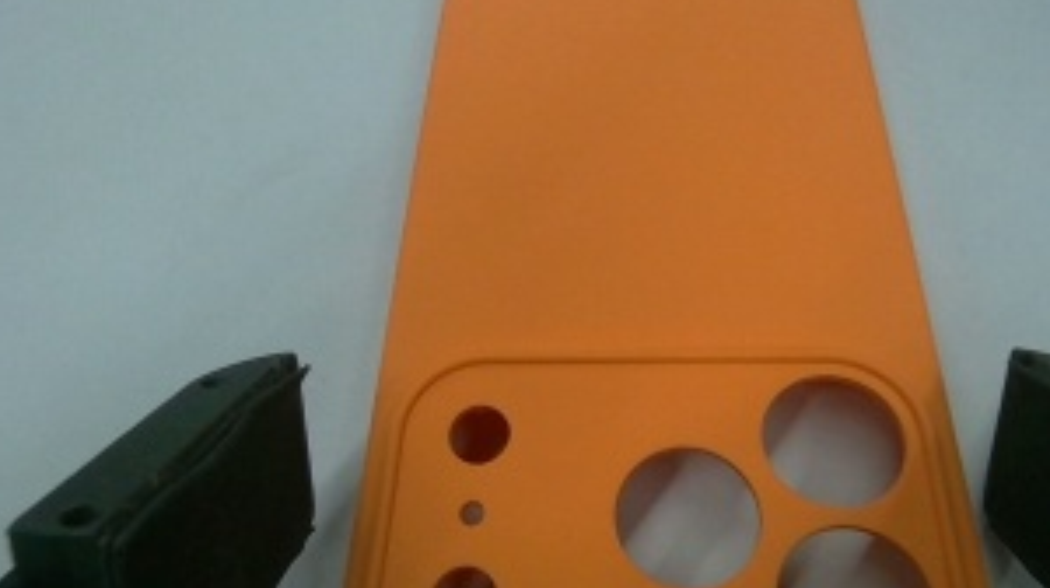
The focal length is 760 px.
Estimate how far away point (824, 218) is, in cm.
11.3
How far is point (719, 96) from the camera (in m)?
0.126
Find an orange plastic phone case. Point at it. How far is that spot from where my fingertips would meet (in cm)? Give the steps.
Where the fingertips would meet: at (635, 383), depth ≈ 11.2 cm
Orange plastic phone case: at (659, 271), depth ≈ 11.0 cm
Ahead = object depth - fingertip depth = 11.0 - 11.2 = -0.2 cm
Right of the fingertips ≈ 0.3 cm
Down from the fingertips ≈ -1.6 cm
Total distance = √(ahead² + right² + down²) = √((-0.2)² + 0.3² + (-1.6)²) = 1.6 cm
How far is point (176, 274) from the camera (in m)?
0.128
